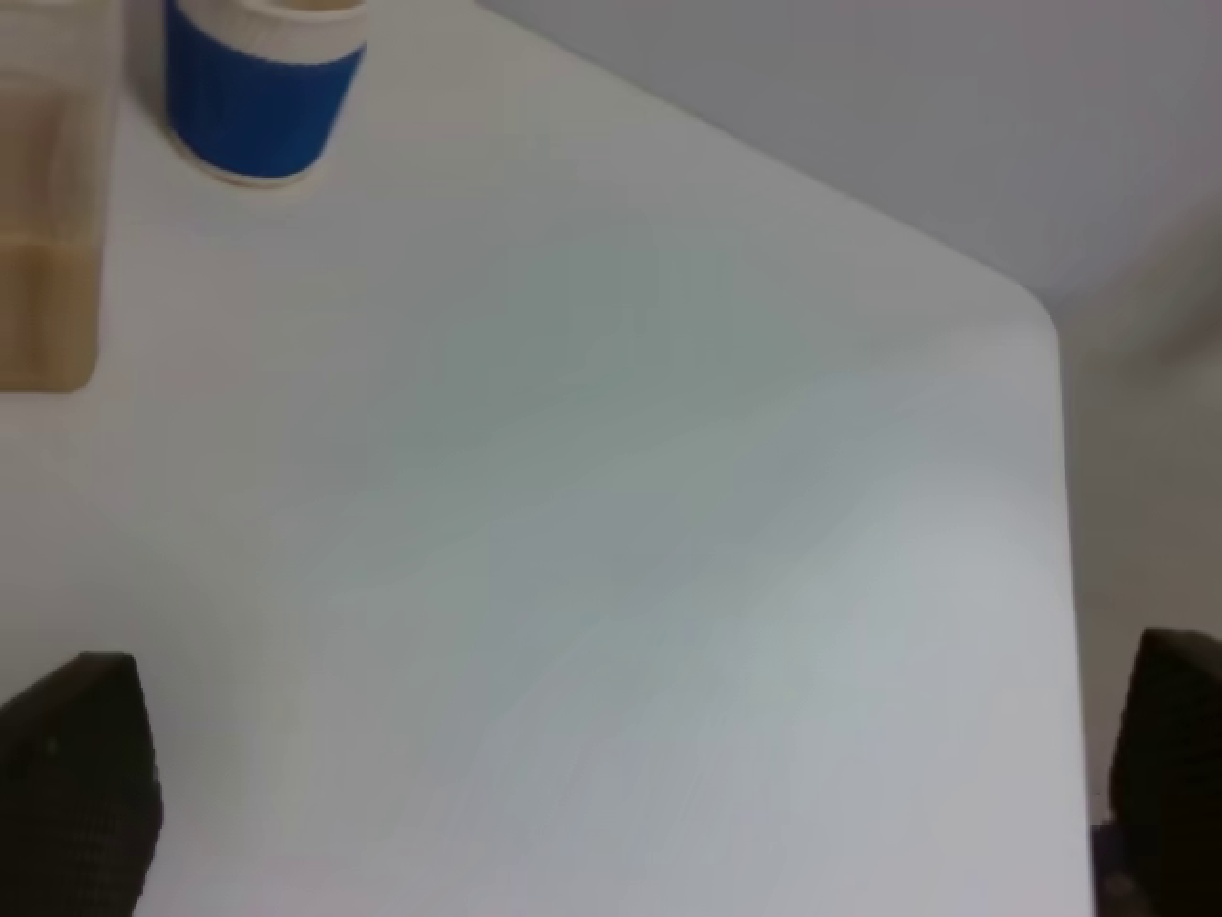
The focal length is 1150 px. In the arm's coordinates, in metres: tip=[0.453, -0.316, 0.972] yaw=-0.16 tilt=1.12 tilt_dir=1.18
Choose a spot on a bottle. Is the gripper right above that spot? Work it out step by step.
Bottle: pixel (48, 230)
Spot straight below the gripper: below the picture
Offset right in the picture ≈ -0.097 m
Offset up in the picture ≈ 0.177 m
Picture right, in the arm's axes = (cos(yaw), sin(yaw)) = (cos(-0.16), sin(-0.16)) = (0.987, -0.159)
Picture up, in the arm's axes = (-sin(yaw), cos(yaw)) = (0.159, 0.987)
Move = offset right · picture right + offset up · picture up = -0.097 · (0.987, -0.159) + 0.177 · (0.159, 0.987) = (-0.068, 0.190) m
New position = tip + move = (0.453, -0.316) + (-0.068, 0.190) = (0.385, -0.126) m
Distance to move = √((-0.068)² + 0.190²) = 0.202 m
Lined up (within 0.02 m)? 0.202 ≥ 0.02, so no
